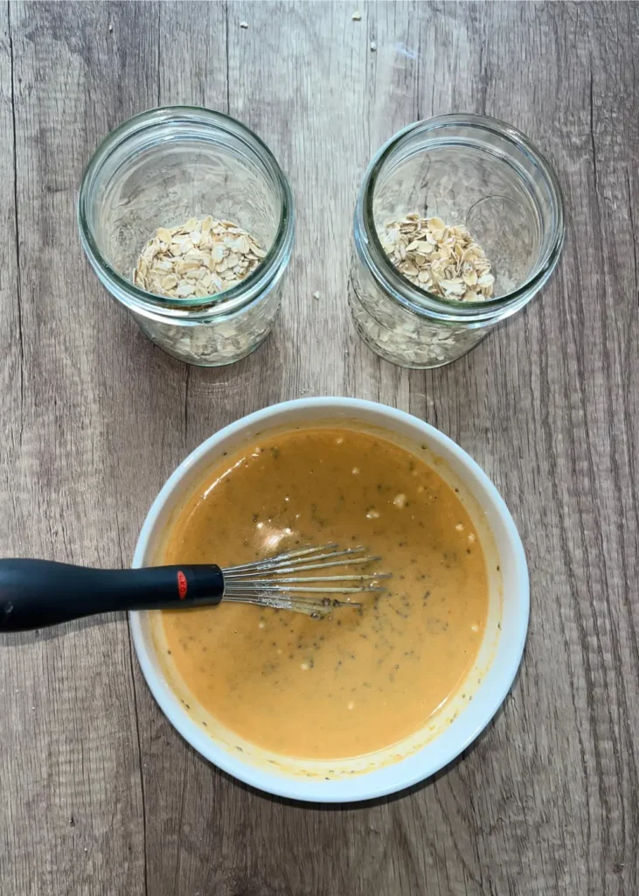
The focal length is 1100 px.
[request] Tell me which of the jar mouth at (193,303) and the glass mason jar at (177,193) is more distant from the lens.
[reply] glass mason jar
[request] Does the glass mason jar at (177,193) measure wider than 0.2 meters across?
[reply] no
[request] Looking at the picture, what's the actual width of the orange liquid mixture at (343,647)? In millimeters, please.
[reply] 146
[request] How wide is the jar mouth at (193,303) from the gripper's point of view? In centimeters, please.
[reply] 8.4
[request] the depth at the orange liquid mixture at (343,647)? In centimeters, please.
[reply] 48.3
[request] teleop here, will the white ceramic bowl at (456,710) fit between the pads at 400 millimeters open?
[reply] yes
